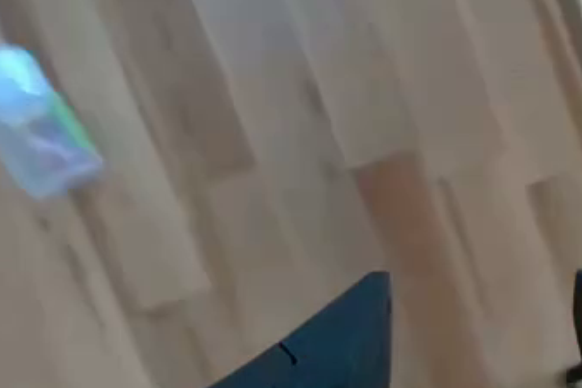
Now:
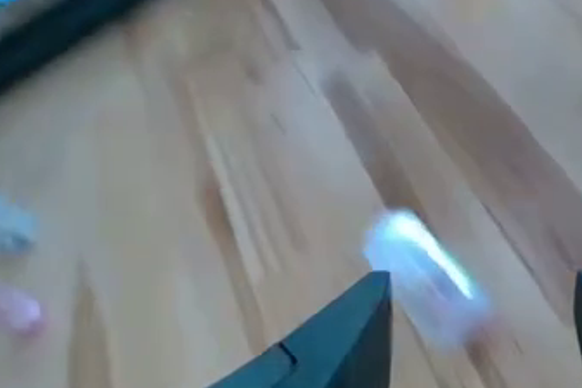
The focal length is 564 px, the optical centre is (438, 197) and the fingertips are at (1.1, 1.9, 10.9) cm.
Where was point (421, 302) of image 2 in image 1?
[18, 142]
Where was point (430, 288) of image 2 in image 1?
[28, 130]
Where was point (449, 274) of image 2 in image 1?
[60, 120]
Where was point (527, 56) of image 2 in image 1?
out of view
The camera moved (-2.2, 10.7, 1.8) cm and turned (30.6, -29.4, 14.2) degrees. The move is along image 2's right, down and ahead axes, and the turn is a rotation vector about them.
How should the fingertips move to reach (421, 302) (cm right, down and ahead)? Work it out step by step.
Same point in image 1: (18, 142)
Lens distortion: small
Corrected for the turn = (18, 142) rotated by (-30.6, 29.4, -14.2) degrees = (379, 509)
Shift in y = 509 − 302 = 207 px
Pixels from centre = 509 − 197 = 312 px
Depth = (focal length × move down − pixels from centre × move ahead) / shift = (564 × 10.7 − 312 × 1.8) / 207 = (6034.8 − 561.6) / 207 = 5473.2 / 207 = 26.4 cm
Right of the camera = (x − centre x) × depth / focal length = (421 − 438) × 26.4 / 564 = -0.8 cm
Down from the camera = (y − centre y) × depth / focal length = (302 − 197) × 26.4 / 564 = 4.9 cm
From the fingertips = (right, down, depth) − fingertips = (-0.8, 4.9, 26.4) − (1.1, 1.9, 10.9) = (-1.9, 3.0, 15.5) cm
Would closing now pinch that exact spot? no
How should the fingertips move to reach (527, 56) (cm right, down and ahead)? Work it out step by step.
Same point in image 1: out of view, so can't triangulate
Estimated depth ≈ 33.2 cm
Right of the camera = (x − centre x) × depth / focal length = (527 − 438) × 33.2 / 564 = 5.2 cm
Down from the camera = (y − centre y) × depth / focal length = (56 − 197) × 33.2 / 564 = -8.3 cm
From the fingertips = (right, down, depth) − fingertips = (5.2, -8.3, 33.2) − (1.1, 1.9, 10.9) = (4.1, -10.2, 22.3) cm
Would closing now pinch that exact spot? no
